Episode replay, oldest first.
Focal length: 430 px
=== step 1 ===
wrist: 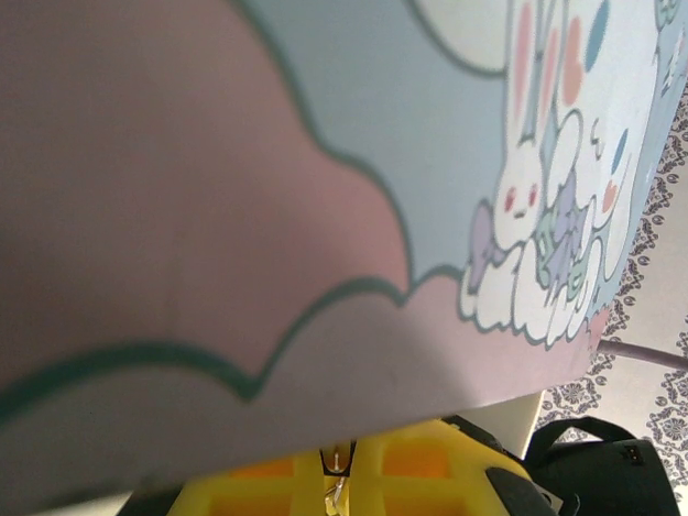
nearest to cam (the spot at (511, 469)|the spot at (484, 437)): the spot at (511, 469)
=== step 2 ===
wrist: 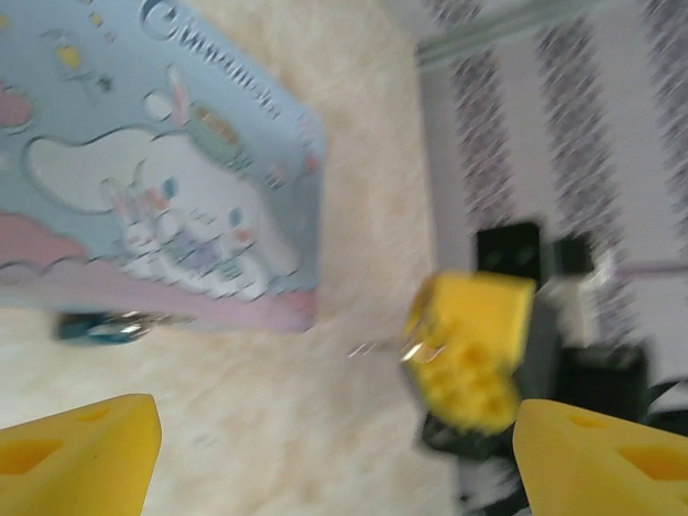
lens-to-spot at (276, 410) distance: 30.9 cm
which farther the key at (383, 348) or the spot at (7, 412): the key at (383, 348)
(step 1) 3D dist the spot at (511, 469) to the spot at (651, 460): 21.2 cm
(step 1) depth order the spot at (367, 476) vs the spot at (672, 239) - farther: the spot at (672, 239)
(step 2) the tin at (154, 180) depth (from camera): 15.6 cm
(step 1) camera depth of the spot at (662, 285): 60.8 cm
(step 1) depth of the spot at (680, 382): 60.1 cm
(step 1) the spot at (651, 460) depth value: 21.7 cm
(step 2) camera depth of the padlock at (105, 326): 17.9 cm
